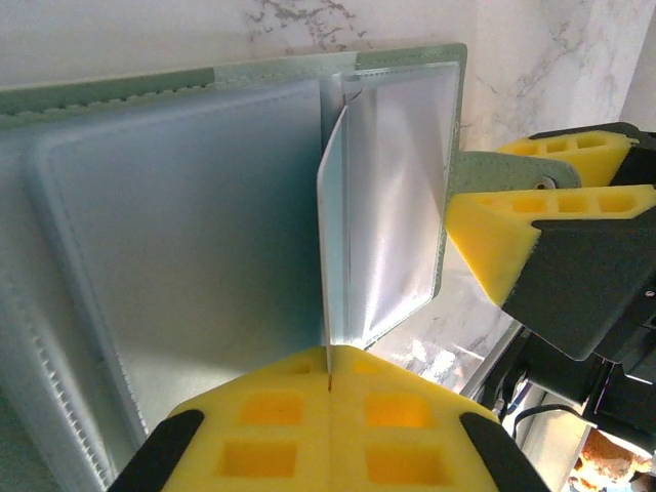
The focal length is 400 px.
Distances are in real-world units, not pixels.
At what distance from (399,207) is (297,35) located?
2.52 inches

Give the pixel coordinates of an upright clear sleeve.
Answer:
[333,256]

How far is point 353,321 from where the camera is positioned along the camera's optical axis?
0.134 m

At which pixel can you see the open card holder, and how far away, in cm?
[164,226], 7.2 cm

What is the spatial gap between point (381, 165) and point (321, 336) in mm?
55

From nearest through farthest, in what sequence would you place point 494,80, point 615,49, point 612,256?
point 612,256
point 494,80
point 615,49

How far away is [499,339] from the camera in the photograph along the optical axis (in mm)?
346

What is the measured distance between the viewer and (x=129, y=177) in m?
0.066

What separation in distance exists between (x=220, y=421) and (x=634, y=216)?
12.0cm

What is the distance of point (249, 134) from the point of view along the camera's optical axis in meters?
0.081

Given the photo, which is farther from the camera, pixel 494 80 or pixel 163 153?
pixel 494 80

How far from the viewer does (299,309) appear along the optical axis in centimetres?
11.2

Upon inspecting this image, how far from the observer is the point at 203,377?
0.090 metres

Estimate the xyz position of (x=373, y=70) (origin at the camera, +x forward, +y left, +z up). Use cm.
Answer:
(10.8, -1.3, 4.7)

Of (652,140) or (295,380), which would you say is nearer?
(295,380)

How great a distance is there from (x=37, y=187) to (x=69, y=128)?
0.033 feet

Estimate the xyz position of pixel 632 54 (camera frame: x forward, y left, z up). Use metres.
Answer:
(0.409, -0.315, 0.195)

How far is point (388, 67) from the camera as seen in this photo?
0.113 m

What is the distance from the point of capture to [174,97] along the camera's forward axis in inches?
2.84
